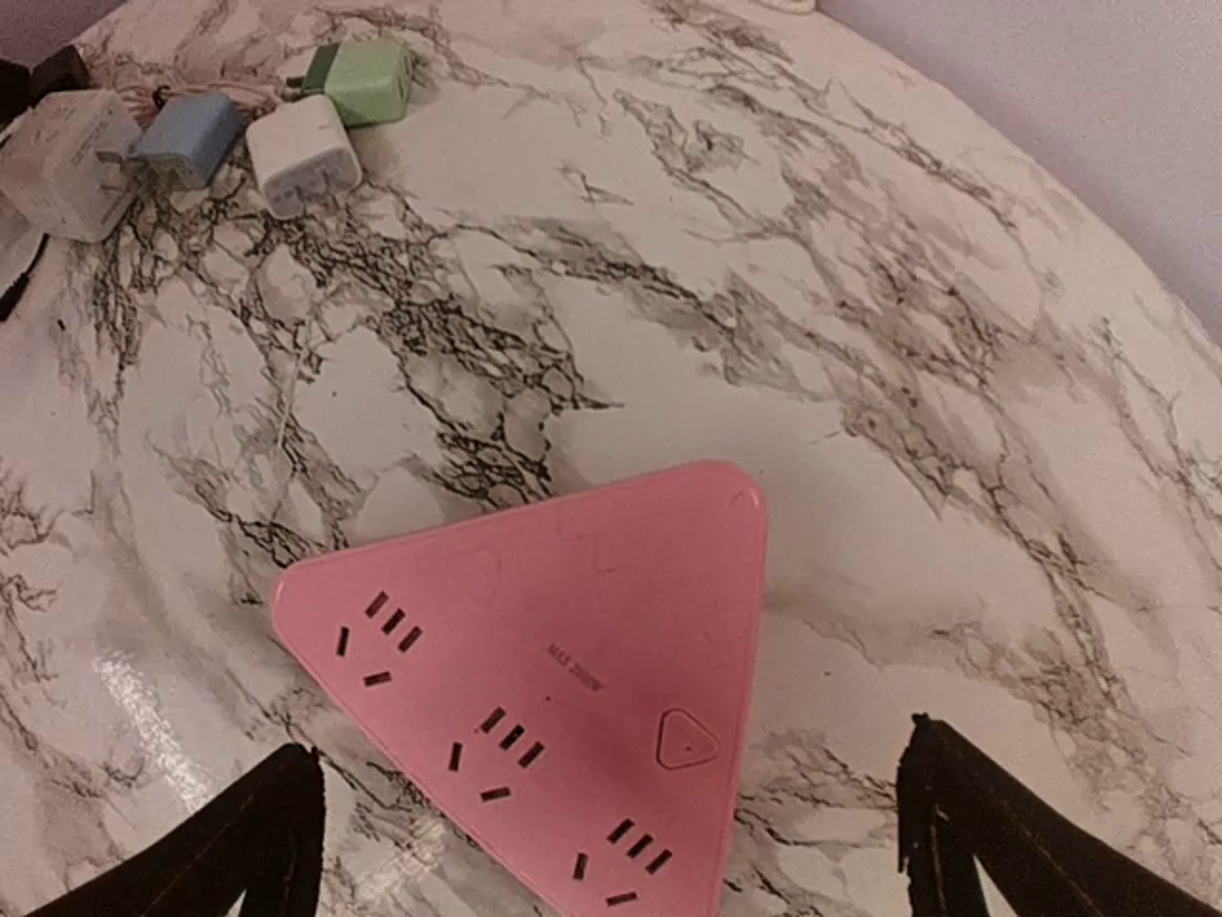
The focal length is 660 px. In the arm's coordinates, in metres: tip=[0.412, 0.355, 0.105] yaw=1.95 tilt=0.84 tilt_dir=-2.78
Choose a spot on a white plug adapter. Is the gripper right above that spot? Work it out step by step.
White plug adapter: pixel (302, 153)
Where the gripper would land: (594, 761)
Gap right in the picture ≈ -0.115 m
Gap up in the picture ≈ 0.209 m
Picture right, in the arm's axes = (cos(yaw), sin(yaw)) = (cos(1.95), sin(1.95)) = (-0.370, 0.929)
Picture up, in the arm's axes = (-sin(yaw), cos(yaw)) = (-0.929, -0.370)
Move = gap right × picture right + gap up × picture up = -0.115 × (-0.370, 0.929) + 0.209 × (-0.929, -0.370) = (-0.152, -0.184) m
Target = tip + move = (0.412, 0.355) + (-0.152, -0.184) = (0.260, 0.171) m
Length of the move = √((-0.152)² + (-0.184)²) = 0.239 m
Lined up (within 0.02 m)? 0.239 ≥ 0.02, so no
